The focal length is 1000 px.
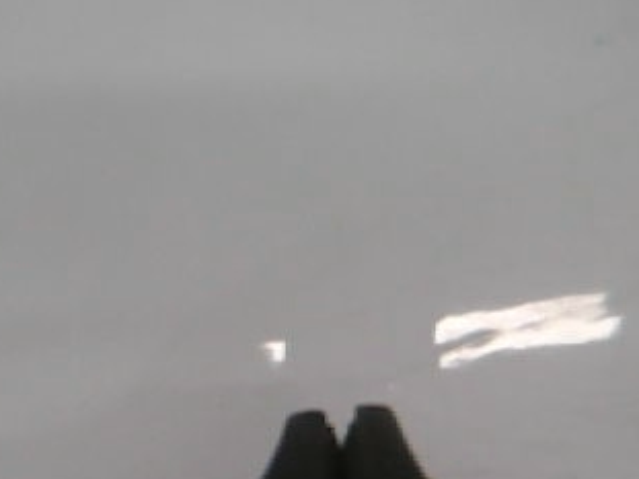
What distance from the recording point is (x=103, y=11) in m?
0.17

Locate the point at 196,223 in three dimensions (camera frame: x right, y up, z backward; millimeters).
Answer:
(-21, 3, -169)

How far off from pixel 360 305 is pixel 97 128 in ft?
0.17

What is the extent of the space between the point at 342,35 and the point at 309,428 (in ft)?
0.26

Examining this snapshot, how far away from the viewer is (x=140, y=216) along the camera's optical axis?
0.17 meters

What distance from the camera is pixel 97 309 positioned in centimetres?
17.0

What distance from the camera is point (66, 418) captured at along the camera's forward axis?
170 millimetres

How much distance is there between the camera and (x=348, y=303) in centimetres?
16.7

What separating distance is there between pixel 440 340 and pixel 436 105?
3.9 centimetres

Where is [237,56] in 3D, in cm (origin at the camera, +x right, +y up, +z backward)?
(-1.4, 3.1, -16.8)

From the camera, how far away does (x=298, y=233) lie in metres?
0.17

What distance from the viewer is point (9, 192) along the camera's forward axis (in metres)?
0.17

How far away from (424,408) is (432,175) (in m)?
0.04

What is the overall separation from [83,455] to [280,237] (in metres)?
0.05

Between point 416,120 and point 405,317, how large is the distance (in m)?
0.03

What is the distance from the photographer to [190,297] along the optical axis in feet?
0.55

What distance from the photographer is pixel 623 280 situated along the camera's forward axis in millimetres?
163

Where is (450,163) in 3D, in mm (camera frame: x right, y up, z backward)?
(22, 13, -165)
